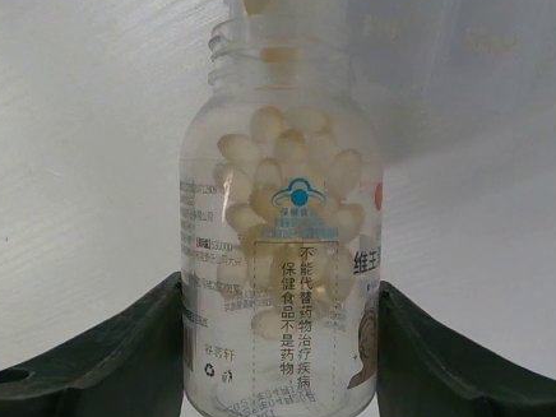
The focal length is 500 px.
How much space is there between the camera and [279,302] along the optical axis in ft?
0.35

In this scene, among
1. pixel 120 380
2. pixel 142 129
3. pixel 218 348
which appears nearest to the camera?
pixel 120 380

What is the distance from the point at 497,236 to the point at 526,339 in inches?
2.47

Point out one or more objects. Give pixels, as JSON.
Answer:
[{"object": "clear compartment box", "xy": [441, 36]}, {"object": "clear bottle", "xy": [282, 291]}]

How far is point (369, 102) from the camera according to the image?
0.17 m

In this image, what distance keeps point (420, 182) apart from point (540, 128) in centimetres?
4.4

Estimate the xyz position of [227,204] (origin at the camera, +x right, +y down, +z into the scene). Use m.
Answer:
(-0.011, -0.001, 0.108)

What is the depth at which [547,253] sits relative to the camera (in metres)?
0.20

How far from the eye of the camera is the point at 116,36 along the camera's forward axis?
0.16m

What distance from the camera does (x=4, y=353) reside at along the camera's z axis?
25.7 centimetres

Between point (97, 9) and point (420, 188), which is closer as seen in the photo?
point (97, 9)

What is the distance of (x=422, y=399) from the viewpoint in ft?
0.27

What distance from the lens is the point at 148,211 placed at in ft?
0.66

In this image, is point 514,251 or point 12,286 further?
point 12,286

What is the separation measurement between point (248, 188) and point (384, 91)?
0.261 ft

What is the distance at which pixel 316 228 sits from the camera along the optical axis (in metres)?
0.11

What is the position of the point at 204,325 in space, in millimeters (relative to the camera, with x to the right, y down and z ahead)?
(-16, 26, 112)

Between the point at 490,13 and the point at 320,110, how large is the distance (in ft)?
0.25
